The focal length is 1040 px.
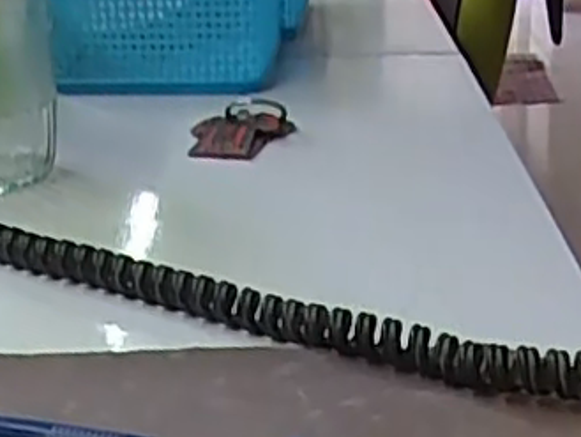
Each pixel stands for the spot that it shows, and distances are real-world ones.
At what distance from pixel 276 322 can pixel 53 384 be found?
0.07 metres

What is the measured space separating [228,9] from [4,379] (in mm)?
308

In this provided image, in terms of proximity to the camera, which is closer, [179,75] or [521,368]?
[521,368]

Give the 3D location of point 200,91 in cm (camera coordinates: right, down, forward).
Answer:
(-5.0, -7.1, 59.1)

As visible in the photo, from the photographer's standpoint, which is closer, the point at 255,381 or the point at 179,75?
the point at 255,381

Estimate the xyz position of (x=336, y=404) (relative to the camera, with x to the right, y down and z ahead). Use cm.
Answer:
(1.3, 5.4, 30.0)

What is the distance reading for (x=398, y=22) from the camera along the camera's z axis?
80.2 cm

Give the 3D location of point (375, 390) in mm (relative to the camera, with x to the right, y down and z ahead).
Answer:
(25, 51, 307)

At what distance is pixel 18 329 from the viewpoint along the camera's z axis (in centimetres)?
40.1

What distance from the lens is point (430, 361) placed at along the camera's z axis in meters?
0.31

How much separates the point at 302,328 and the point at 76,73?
0.31 m

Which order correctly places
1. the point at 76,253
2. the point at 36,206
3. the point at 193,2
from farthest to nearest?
the point at 193,2 → the point at 36,206 → the point at 76,253

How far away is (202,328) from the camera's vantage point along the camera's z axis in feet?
1.15

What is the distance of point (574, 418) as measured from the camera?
0.29 metres

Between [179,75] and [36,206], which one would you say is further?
[179,75]

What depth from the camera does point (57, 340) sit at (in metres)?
0.39

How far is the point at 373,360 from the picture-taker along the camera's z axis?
0.32 meters

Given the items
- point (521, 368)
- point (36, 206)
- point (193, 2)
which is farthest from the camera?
point (193, 2)

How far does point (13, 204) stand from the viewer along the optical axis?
0.46 m

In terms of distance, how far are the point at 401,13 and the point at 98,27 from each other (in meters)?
0.29

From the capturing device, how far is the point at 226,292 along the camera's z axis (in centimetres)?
34.7

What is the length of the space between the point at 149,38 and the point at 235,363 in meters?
0.31

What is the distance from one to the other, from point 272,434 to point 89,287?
114 mm
